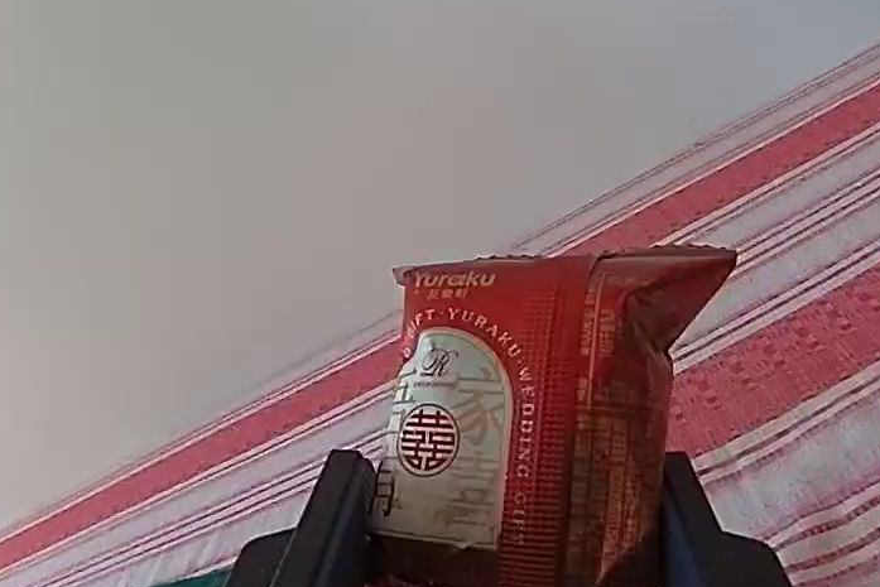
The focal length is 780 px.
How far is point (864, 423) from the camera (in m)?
0.22
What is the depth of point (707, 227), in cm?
39.7
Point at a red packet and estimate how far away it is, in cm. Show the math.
Pixel: (518, 491)
Endpoints: (387, 440), (659, 476)
Apparent size = √((659 − 387)² + (476 − 440)²) = 274 px
Physical size ≈ 4.2 cm
Distance from the camera = focal length × physical size / apparent size = 780 × 4.2 / 274 = 12.0 cm
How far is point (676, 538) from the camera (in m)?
0.10
